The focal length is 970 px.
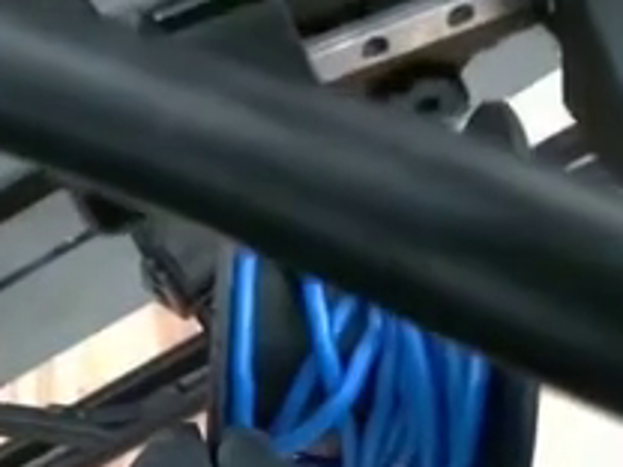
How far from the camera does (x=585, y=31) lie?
0.703 feet

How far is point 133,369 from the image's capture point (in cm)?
81.4

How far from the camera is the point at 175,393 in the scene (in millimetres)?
768

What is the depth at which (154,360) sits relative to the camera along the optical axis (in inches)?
31.98

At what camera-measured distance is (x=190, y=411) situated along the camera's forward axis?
0.762 m

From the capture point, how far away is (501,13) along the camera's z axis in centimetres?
24.0
